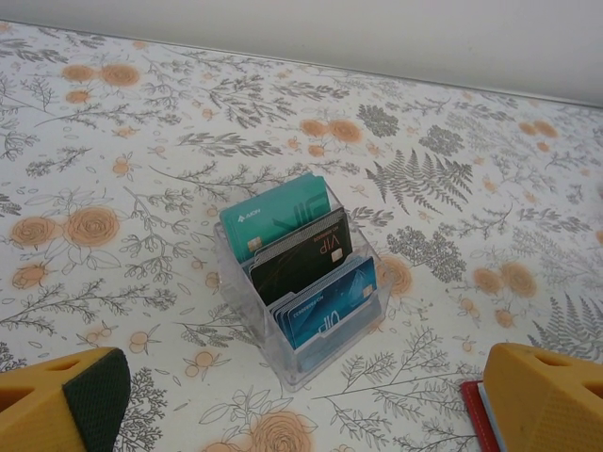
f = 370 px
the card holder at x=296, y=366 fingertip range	164 mm
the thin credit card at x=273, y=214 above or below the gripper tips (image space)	above
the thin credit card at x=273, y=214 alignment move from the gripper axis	21 mm left; 37 mm down
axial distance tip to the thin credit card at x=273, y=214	180 mm
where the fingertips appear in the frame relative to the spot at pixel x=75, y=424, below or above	above
